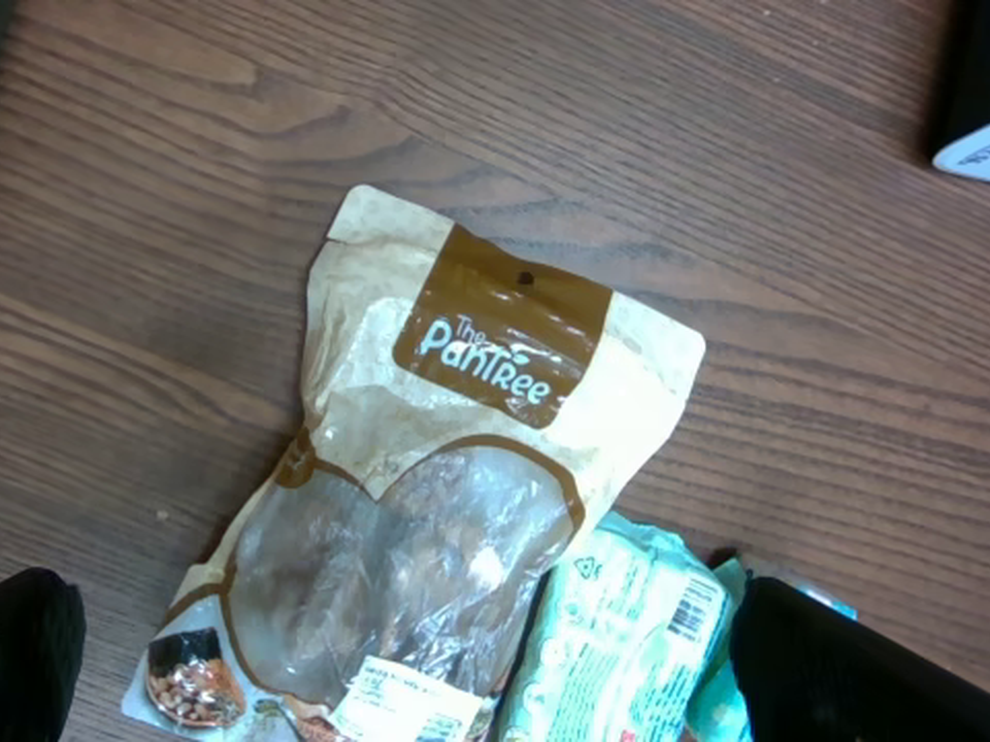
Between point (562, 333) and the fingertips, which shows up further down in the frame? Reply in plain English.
The fingertips are further down in the frame.
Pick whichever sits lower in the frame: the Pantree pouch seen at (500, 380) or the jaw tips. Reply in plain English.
In the frame, the jaw tips appear lower than the Pantree pouch seen at (500, 380).
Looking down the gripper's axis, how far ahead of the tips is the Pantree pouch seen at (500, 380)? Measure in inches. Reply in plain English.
Measured along the approach axis, the fingertips are short of the Pantree pouch seen at (500, 380) by 6.1 in.
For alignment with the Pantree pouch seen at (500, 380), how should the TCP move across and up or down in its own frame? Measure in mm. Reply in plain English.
To center the Pantree pouch seen at (500, 380) on the tool axis, the gripper moves 39 mm right and 41 mm down.
